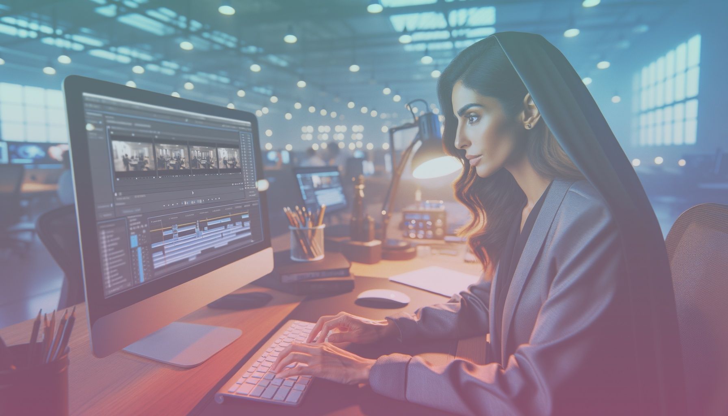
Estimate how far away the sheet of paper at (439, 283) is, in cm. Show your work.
Opposite edges: (389, 279), (478, 278)
Real span parallel to the image plane ≈ 33.2 cm
Span in the image = √((478 − 389)² + (279 − 278)²) = 89 px
Focal length ≈ 380 px
Depth = focal length × real span / span in the image = 380 × 33.2 / 89 = 141.8 cm
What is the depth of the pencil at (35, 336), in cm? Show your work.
Opposite edges: (39, 310), (35, 364)
Real span parallel to the image plane ≈ 7.9 cm
Span in the image = √((39 − 35)² + (364 − 310)²) = 54 px
Depth = focal length × real span / span in the image = 380 × 7.9 / 54 = 55.6 cm
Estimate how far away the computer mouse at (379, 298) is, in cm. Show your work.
Opposite edges: (356, 297), (410, 300)
Real span parallel to the image plane ≈ 16.5 cm
Span in the image = √((410 − 356)² + (300 − 297)²) = 54 px
Depth = focal length × real span / span in the image = 380 × 16.5 / 54 = 116.1 cm
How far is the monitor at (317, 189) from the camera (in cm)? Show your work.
Opposite edges: (299, 189), (343, 189)
Real span parallel to the image plane ≈ 24.9 cm
Span in the image = 343 − 299 = 44 px
Depth = focal length × real span / span in the image = 380 × 24.9 / 44 = 215.0 cm
